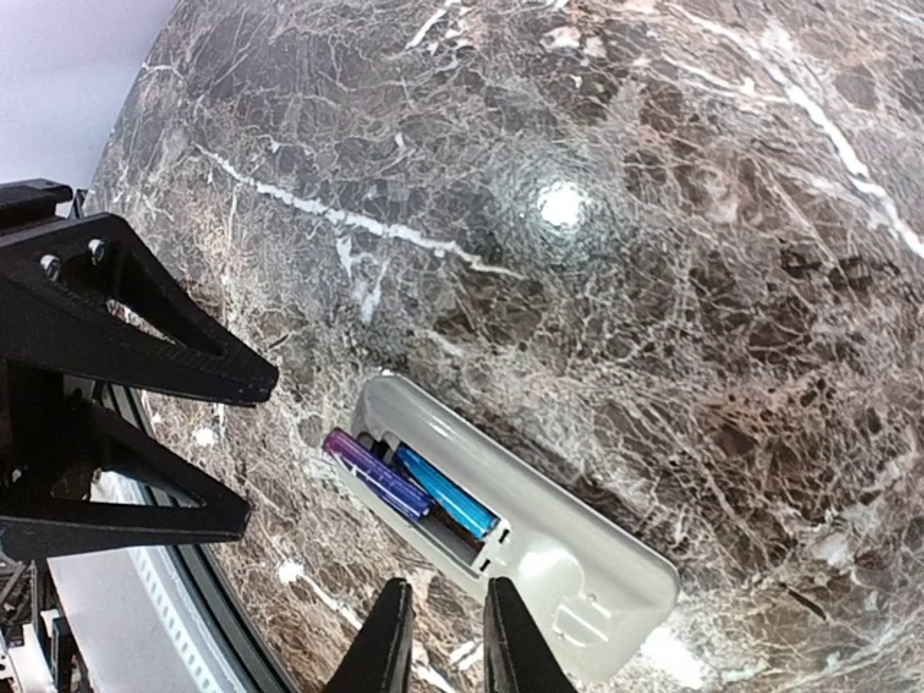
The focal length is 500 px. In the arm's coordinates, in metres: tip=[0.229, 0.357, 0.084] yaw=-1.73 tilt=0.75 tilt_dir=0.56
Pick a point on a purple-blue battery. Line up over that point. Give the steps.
Purple-blue battery: pixel (380, 477)
Spot straight below the gripper: (450, 598)
Offset right in the image ~ -0.056 m
Offset up in the image ~ 0.014 m
Image right, in the arm's axes = (cos(yaw), sin(yaw)) = (cos(-1.73), sin(-1.73)) = (-0.159, -0.987)
Image up, in the arm's axes = (-sin(yaw), cos(yaw)) = (0.987, -0.159)
Move = offset right * image right + offset up * image up = -0.056 * (-0.159, -0.987) + 0.014 * (0.987, -0.159) = (0.023, 0.053) m
New position = tip + move = (0.229, 0.357) + (0.023, 0.053) = (0.252, 0.410) m
Length of the move = sqrt(0.023**2 + 0.053**2) = 0.058 m
Already lined up (within 0.02 m)? 0.058 >= 0.02, so no
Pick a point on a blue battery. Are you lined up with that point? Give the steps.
Blue battery: pixel (464, 508)
Spot straight below the gripper: (450, 598)
Offset right in the image ~ -0.026 m (measured in the arm's xy plane; from this camera angle, the point appears right of the landing spot)
Offset up in the image ~ 0.006 m
Image right, in the arm's axes = (cos(yaw), sin(yaw)) = (cos(-1.73), sin(-1.73)) = (-0.159, -0.987)
Image up, in the arm's axes = (-sin(yaw), cos(yaw)) = (0.987, -0.159)
Move = offset right * image right + offset up * image up = -0.026 * (-0.159, -0.987) + 0.006 * (0.987, -0.159) = (0.010, 0.025) m
New position = tip + move = (0.229, 0.357) + (0.010, 0.025) = (0.239, 0.382) m
Length of the move = sqrt(0.010**2 + 0.025**2) = 0.027 m
Lined up (within 0.02 m)? 0.027 >= 0.02, so no
